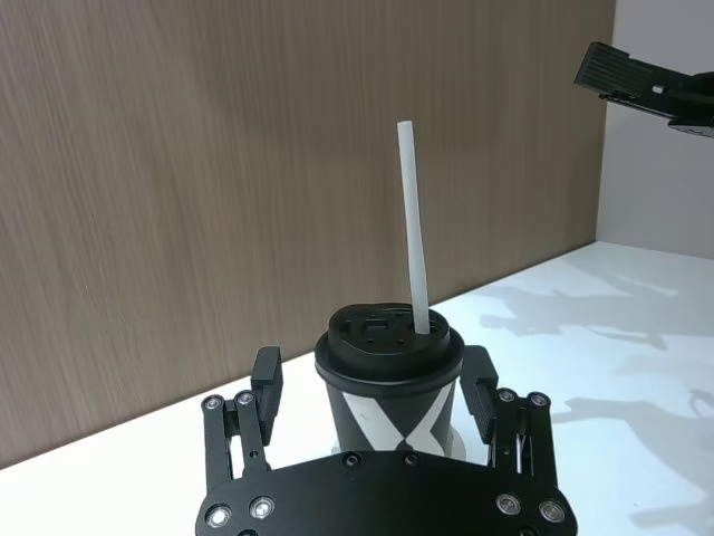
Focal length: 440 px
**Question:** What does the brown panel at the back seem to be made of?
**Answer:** Wood or wood-look laminate.

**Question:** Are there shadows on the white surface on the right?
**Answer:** Yes, there are shadows on the white surface on the right.

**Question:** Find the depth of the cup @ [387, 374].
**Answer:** about 23.0cm

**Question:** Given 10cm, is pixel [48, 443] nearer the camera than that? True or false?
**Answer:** false

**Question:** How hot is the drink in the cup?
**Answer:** Can't tell from the photo.

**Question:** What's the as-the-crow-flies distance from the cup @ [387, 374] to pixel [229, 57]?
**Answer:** about 27.5cm

